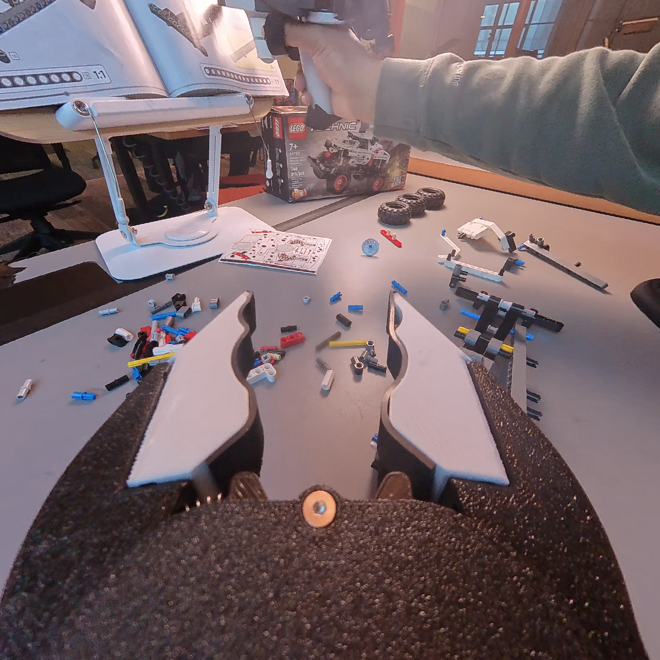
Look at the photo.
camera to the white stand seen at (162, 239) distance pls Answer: 408 millimetres
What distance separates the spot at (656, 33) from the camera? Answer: 3132 millimetres
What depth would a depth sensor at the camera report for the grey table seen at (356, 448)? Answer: 197 millimetres
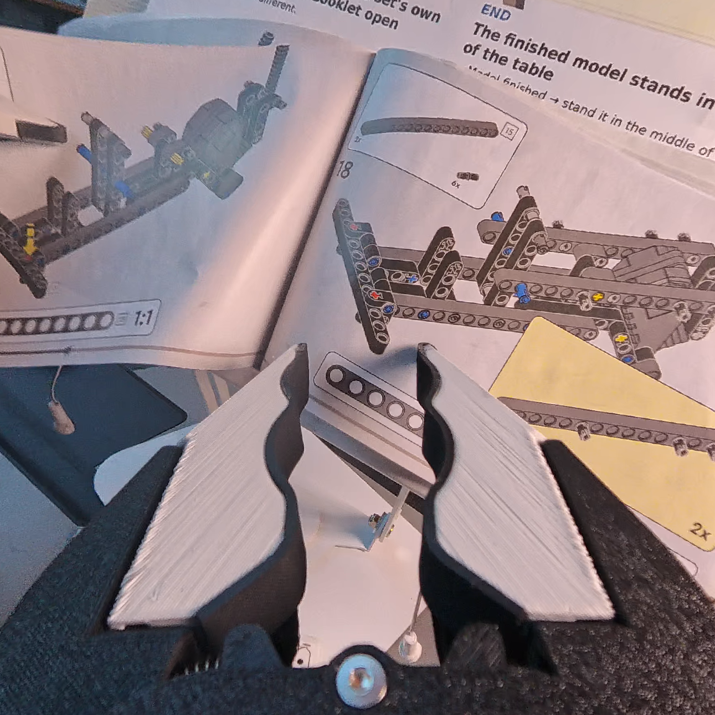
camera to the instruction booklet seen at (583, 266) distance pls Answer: 149 millimetres
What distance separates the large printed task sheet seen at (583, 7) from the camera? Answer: 163 millimetres
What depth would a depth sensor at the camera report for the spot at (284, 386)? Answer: 114 millimetres
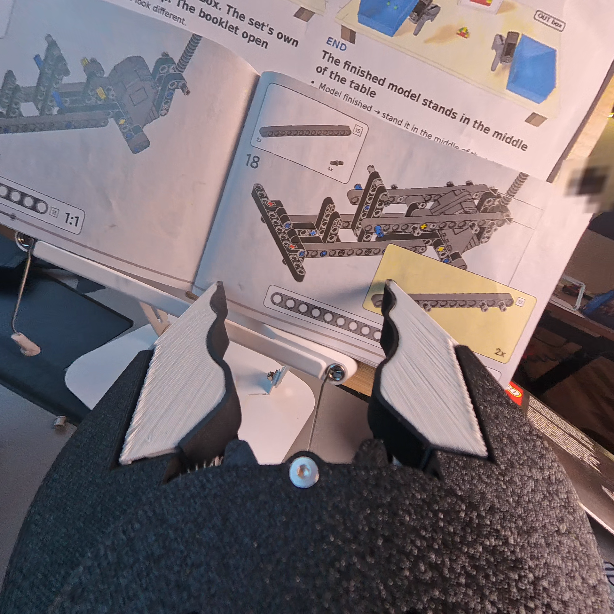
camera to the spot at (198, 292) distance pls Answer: 151 millimetres
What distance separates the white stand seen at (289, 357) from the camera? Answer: 145 millimetres
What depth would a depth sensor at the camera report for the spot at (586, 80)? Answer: 131 millimetres
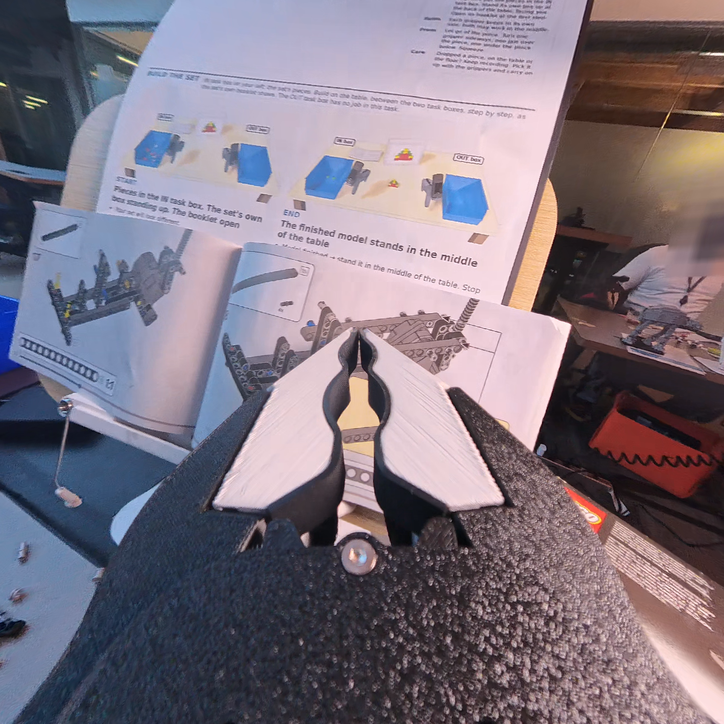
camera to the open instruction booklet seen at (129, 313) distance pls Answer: 196 millimetres
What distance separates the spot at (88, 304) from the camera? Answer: 213 millimetres
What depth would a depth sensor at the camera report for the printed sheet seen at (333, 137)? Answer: 184 millimetres
